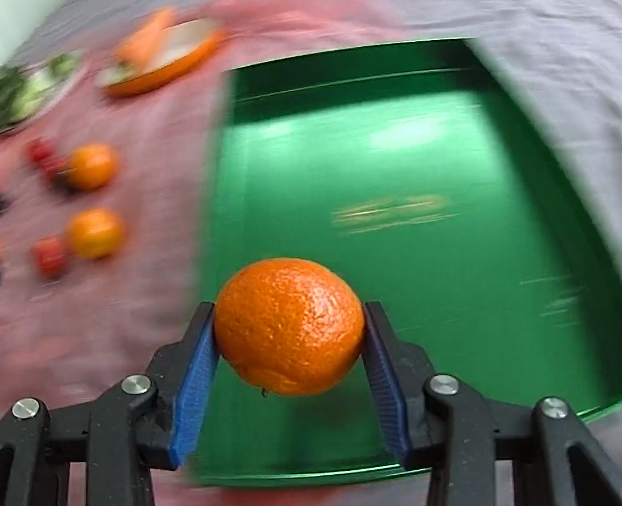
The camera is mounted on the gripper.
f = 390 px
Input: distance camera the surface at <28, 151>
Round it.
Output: 34 centimeters
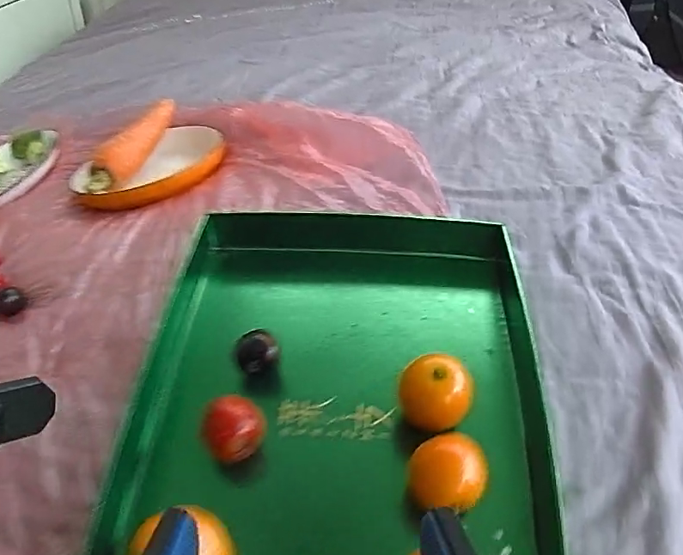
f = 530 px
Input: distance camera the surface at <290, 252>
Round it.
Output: 40 centimeters
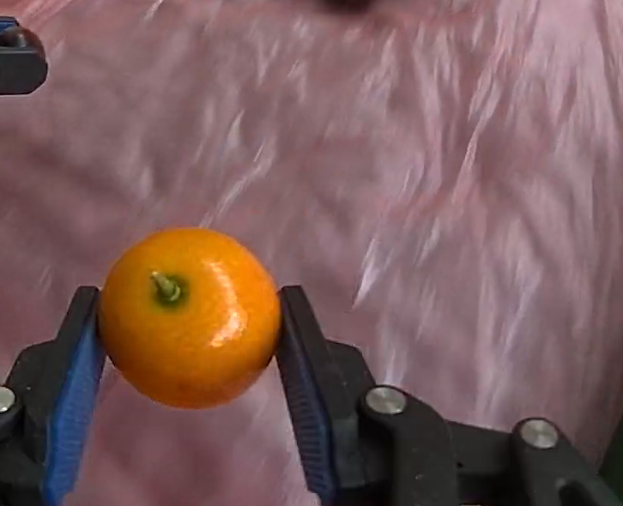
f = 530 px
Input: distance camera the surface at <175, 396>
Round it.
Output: 10 centimeters
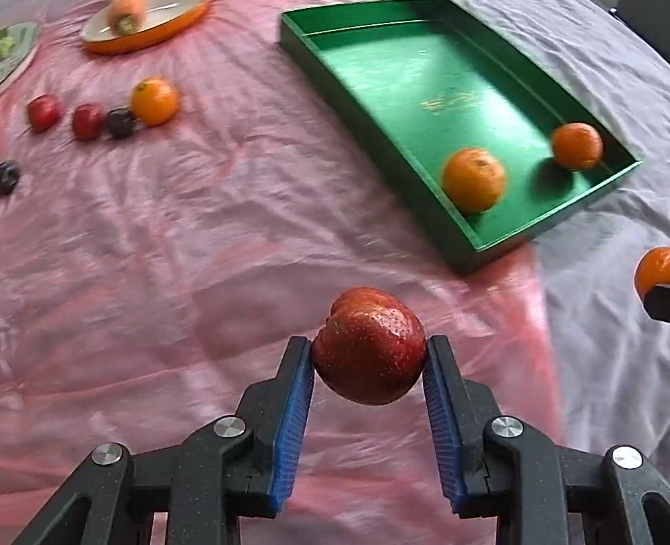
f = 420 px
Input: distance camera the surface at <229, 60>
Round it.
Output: 34 centimeters
